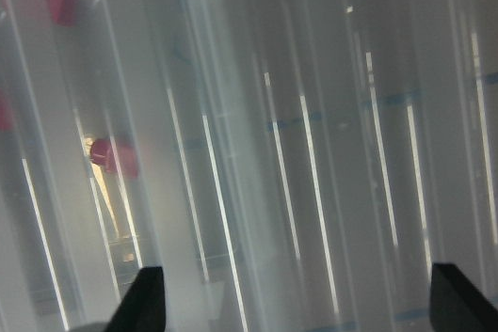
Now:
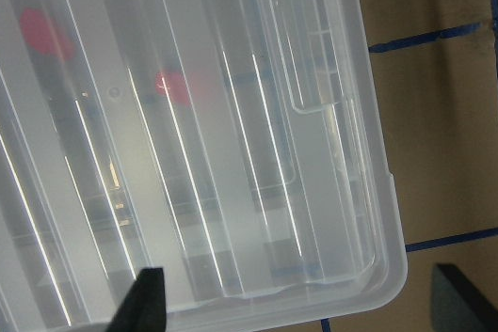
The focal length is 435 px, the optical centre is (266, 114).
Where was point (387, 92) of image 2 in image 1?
[342, 159]
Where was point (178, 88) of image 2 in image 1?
[125, 155]
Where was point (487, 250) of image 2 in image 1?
hidden
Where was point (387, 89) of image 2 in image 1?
[342, 156]
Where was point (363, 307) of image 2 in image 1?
out of view
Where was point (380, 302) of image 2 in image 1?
out of view
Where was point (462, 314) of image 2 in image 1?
on the gripper
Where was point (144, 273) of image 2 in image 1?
on the gripper
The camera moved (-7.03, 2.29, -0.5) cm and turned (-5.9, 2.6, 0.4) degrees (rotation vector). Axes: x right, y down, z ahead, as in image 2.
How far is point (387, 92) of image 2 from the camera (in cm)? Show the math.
Match in image 1: (342, 159)
Lens distortion: small
Corrected for the turn = (342, 159) rotated by (5.9, -2.6, -0.4) degrees = (322, 113)
Shift in x = 322 - 387 = -65 px
Pixels from centre = 322 - 266 = 56 px
Depth = (focal length * move right - pixels from centre * move ahead) / shift = (435 * (-7.03) - 56 * (-0.5)) / (-65) = (-3058.05 - (-28)) / (-65) = -3030.05 / (-65) = 46.6 cm
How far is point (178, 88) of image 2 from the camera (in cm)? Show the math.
Match in image 1: (125, 155)
Lens distortion: small
Corrected for the turn = (125, 155) rotated by (5.9, -2.6, -0.4) degrees = (104, 111)
Shift in x = 104 - 178 = -74 px
Pixels from centre = 104 - 266 = -162 px
Depth = (focal length * move right - pixels from centre * move ahead) / shift = (435 * (-7.03) - (-162) * (-0.5)) / (-74) = (-3058.05 - 81) / (-74) = -3139.05 / (-74) = 42.4 cm
